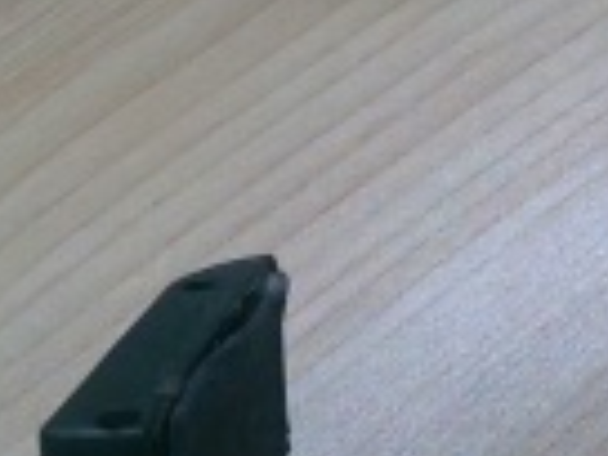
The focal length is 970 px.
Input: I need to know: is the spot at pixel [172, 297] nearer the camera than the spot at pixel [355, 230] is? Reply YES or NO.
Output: YES
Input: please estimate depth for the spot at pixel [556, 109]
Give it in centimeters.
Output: 15.8
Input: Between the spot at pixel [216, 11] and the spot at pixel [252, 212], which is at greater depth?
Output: spot at pixel [216, 11]
